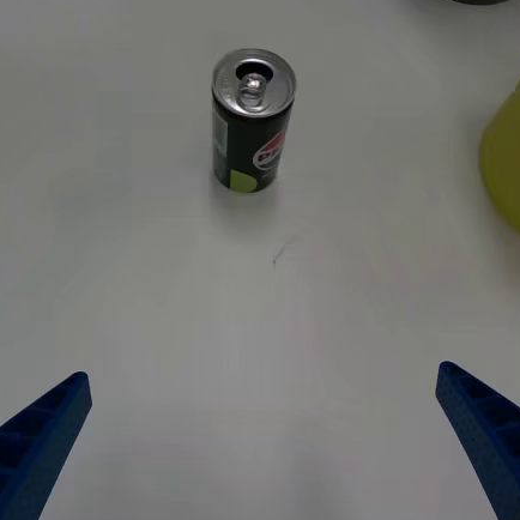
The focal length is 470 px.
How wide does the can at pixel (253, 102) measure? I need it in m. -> Approx. 0.048 m.
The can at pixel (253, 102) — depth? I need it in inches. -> Approx. 11.0 in.
